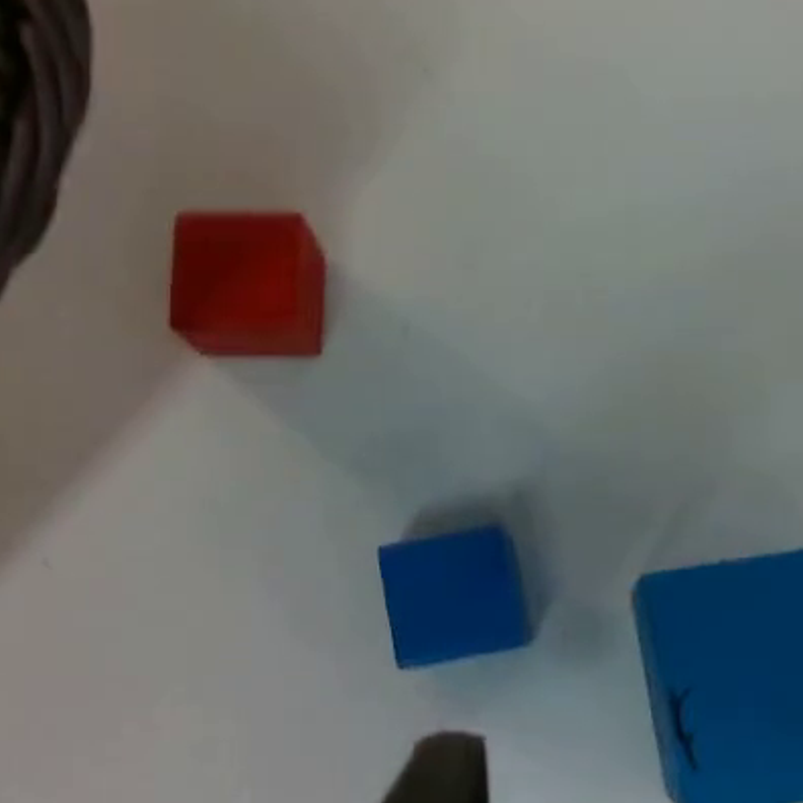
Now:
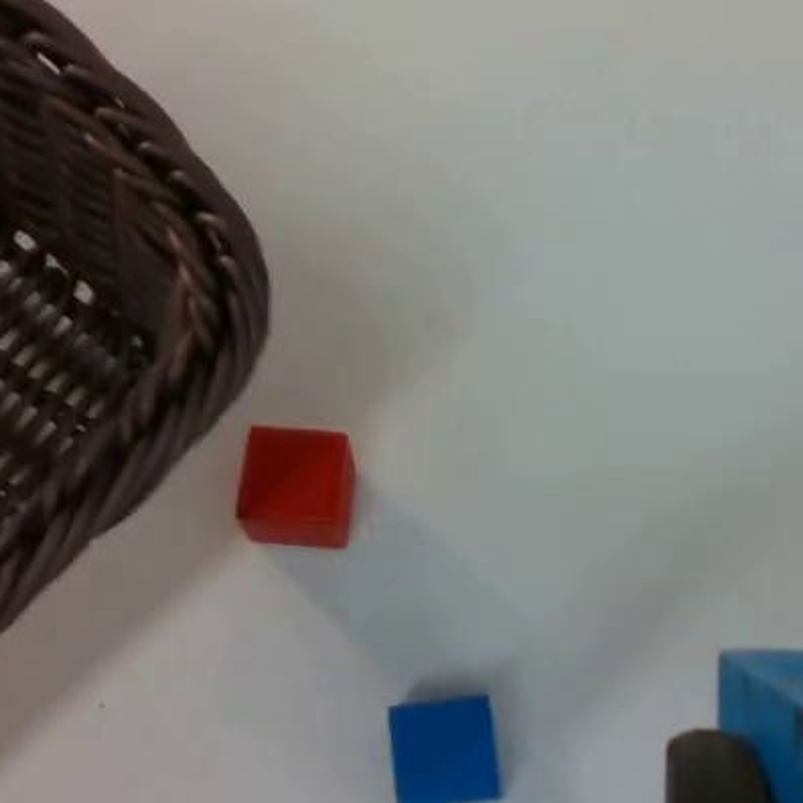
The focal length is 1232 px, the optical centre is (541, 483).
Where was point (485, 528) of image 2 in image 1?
[487, 320]
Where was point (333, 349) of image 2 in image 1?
[282, 107]
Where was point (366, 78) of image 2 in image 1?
out of view
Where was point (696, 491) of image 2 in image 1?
[747, 254]
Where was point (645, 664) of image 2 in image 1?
[693, 473]
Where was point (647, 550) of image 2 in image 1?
[689, 333]
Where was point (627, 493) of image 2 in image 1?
[661, 264]
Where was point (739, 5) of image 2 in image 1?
out of view
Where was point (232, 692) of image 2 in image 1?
[197, 539]
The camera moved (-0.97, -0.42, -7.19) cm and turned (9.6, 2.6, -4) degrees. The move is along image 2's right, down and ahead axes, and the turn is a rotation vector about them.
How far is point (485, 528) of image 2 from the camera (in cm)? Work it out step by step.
Same point in image 1: (487, 320)
Lens distortion: small
With the camera's turn undone = (487, 320) rotated by (-9.6, -2.6, 4) degrees = (436, 522)
Parallax in x = 436 − 485 = -49 px
Pixels from centre = 436 − 541 = -105 px
Depth = (focal length × move right − pixels from centre × move ahead) / parallax = (1232 × (-0.97) − (-105) × (-7.19)) / (-49) = (-1195.04 − 754.95) / (-49) = -1949.99 / (-49) = 39.8 cm
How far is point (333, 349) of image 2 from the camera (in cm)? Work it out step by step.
Same point in image 1: (282, 107)
Lens distortion: small
With the camera's turn undone = (282, 107) rotated by (-9.6, -2.6, 4) degrees = (253, 303)
Parallax in x = 253 − 333 = -80 px
Pixels from centre = 253 − 541 = -288 px
Depth = (focal length × move right − pixels from centre × move ahead) / parallax = (1232 × (-0.97) − (-288) × (-7.19)) / (-80) = (-1195.04 − 2070.72) / (-80) = -3265.76 / (-80) = 40.8 cm
